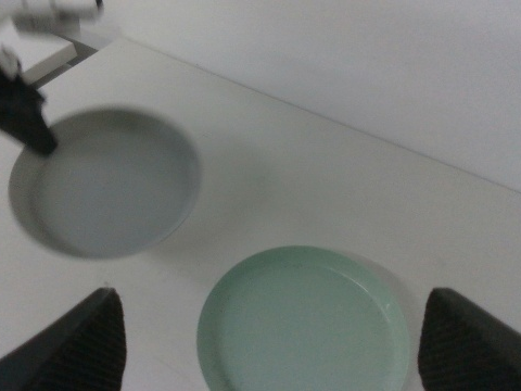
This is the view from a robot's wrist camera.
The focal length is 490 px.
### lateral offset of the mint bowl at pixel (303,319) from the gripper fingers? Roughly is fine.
right 2 inches

